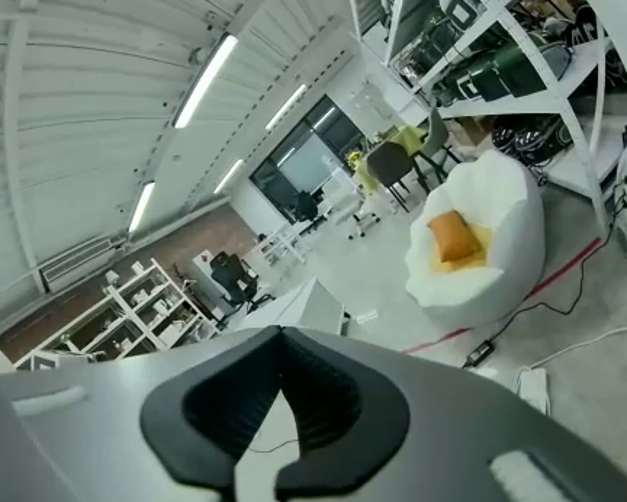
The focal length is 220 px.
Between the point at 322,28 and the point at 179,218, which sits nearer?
the point at 322,28

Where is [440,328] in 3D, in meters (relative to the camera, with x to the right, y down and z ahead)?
(0.663, 0.413, 1.078)

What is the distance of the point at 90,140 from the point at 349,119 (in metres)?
4.885

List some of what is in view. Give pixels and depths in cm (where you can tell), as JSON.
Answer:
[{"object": "pillow", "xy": [453, 237], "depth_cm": 100.9}, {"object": "seat", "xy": [501, 219]}]

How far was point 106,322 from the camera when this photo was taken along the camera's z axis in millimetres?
2735

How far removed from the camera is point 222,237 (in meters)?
5.239

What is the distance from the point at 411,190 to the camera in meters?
2.874

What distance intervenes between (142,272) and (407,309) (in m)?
4.231

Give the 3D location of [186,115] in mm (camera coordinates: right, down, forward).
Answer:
(-1375, -1477, 1867)

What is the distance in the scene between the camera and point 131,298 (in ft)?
10.524

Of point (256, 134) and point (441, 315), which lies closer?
point (441, 315)

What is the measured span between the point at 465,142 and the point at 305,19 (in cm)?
284.2

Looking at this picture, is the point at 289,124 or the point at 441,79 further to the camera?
the point at 289,124

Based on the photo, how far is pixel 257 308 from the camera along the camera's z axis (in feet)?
12.028

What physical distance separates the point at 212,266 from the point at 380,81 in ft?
17.333

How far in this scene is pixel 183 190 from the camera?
4298 millimetres

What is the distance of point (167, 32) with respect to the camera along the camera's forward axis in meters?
1.090

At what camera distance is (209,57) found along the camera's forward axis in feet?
4.696
